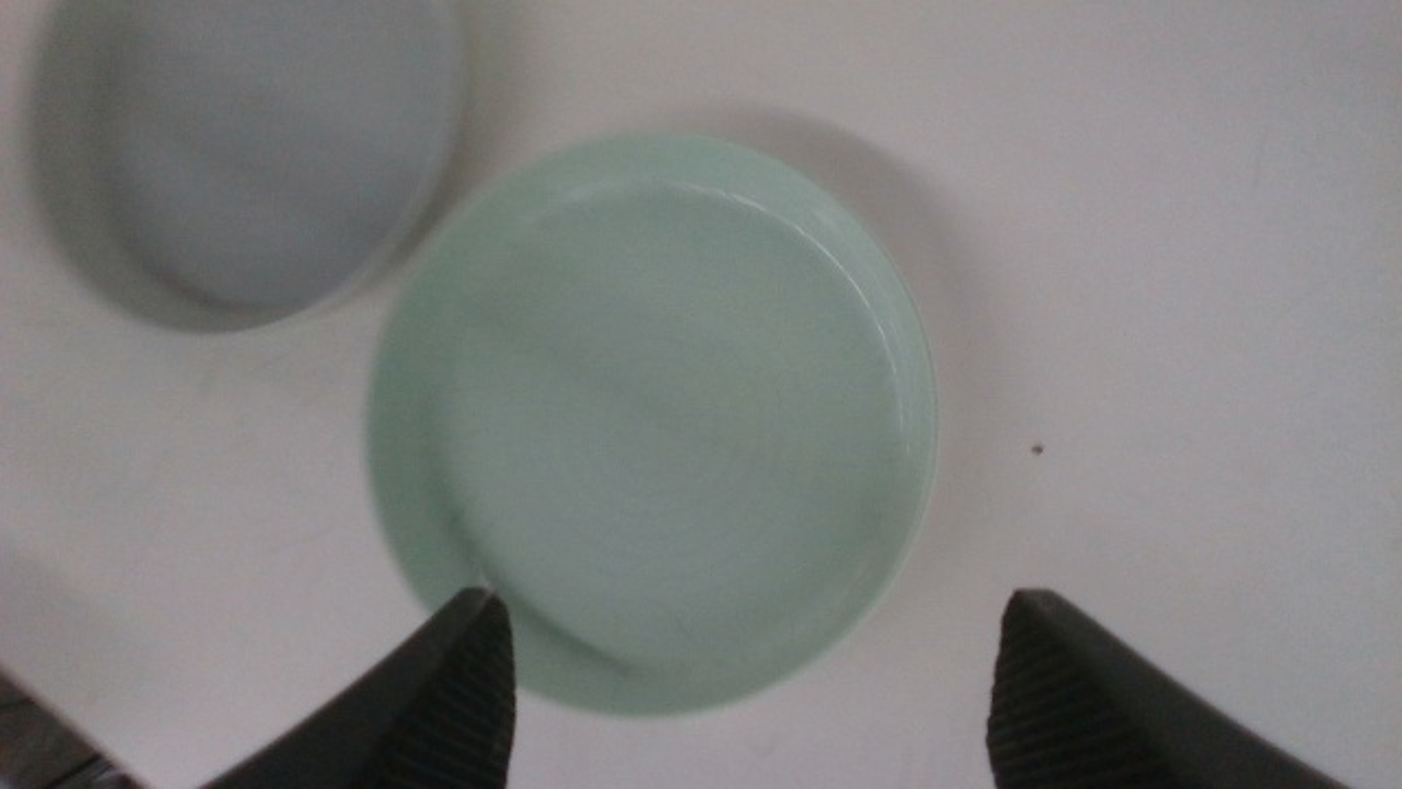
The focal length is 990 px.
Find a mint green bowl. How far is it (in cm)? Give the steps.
Pixel: (653, 393)
Endpoints: (651, 136), (651, 713)
Apparent span = 713 - 136 = 577 px
Real span ≈ 18.2 cm
Depth = focal length * real span / apparent span = 990 * 18.2 / 577 = 31.2 cm
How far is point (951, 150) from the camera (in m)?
0.313
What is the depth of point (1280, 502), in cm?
28.1
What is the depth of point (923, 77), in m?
0.316
